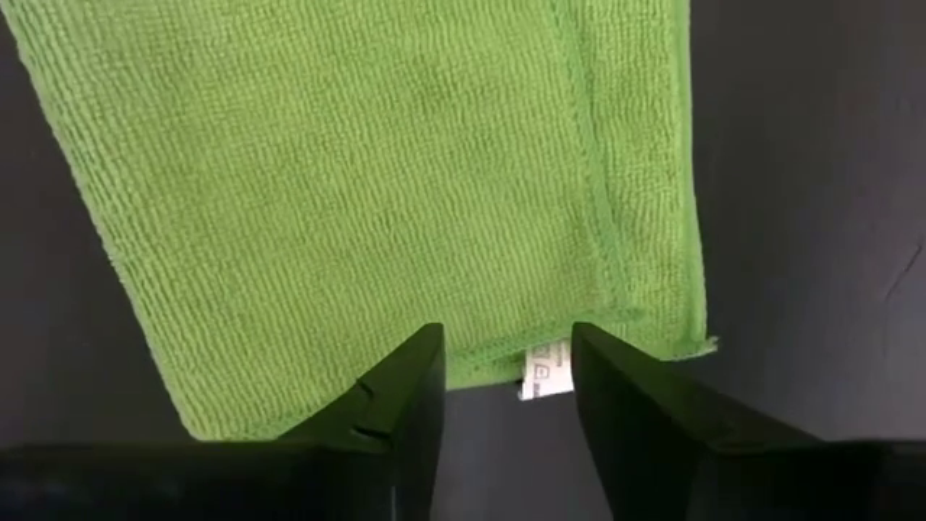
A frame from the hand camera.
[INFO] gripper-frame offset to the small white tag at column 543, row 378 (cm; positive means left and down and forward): [-1.5, 2.9, 2.8]
